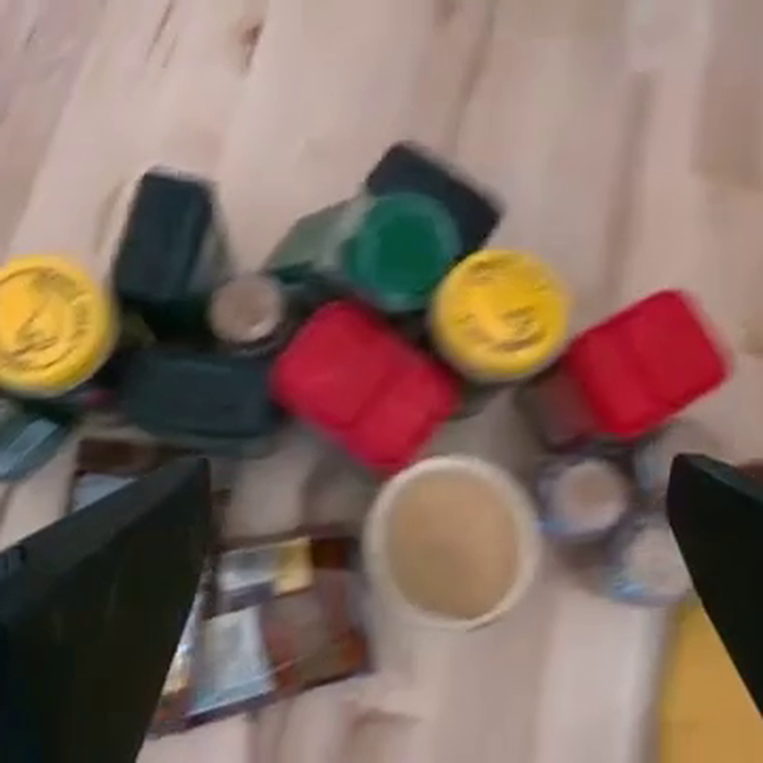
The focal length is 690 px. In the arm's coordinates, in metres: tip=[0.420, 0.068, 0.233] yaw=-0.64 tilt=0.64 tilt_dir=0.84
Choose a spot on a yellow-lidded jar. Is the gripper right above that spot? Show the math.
Yellow-lidded jar: pixel (39, 325)
Where the gripper would land: (384, 539)
Gap right in the image ≈ -0.122 m
Gap up in the image ≈ 0.071 m
Image right, in the arm's axes = (cos(yaw), sin(yaw)) = (cos(-0.64), sin(-0.64)) = (0.802, -0.597)
Image up, in the arm's axes = (-sin(yaw), cos(yaw)) = (0.597, 0.802)
Move = gap right * image right + gap up * image up = -0.122 * (0.802, -0.597) + 0.071 * (0.597, 0.802) = (-0.055, 0.130) m
New position = tip + move = (0.420, 0.068) + (-0.055, 0.130) = (0.365, 0.198) m
Length of the move = sqrt((-0.055)^2 + 0.130^2) = 0.141 m
Lined up (within 0.02 m)? 0.141 >= 0.02, so no
